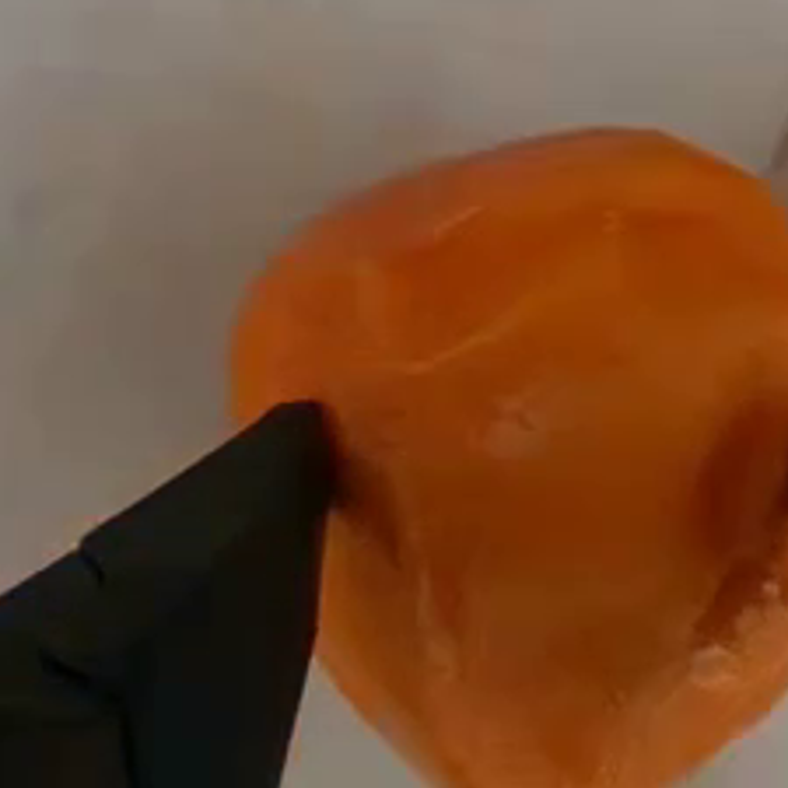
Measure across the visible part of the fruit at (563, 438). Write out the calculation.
Actual size: about 6.2 cm
Edges: (464, 157), (682, 775)
Apparent size = sqrt((682 - 464)^2 + (775 - 157)^2) = 655 px
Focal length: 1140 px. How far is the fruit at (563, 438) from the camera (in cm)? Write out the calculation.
Depth = focal length * actual size / apparent size = 1140 * 6.2 / 655 = 10.8 cm
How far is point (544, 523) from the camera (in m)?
0.096
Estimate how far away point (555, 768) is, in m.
0.099
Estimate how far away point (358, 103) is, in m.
0.155
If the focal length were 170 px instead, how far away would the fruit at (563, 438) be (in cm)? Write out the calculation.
Depth = focal length * actual size / apparent size = 170 * 6.2 / 655 = 1.6 cm
